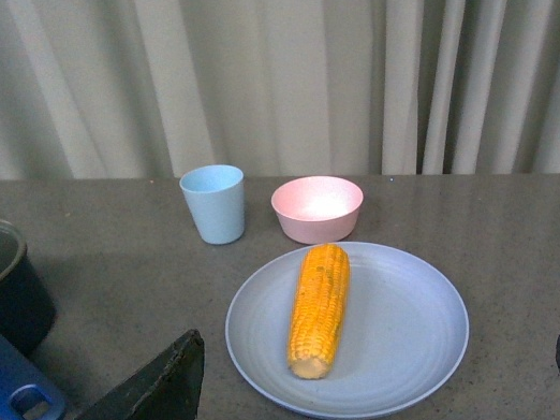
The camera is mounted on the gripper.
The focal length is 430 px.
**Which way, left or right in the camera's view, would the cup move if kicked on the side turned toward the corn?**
left

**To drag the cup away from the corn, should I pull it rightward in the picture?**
no

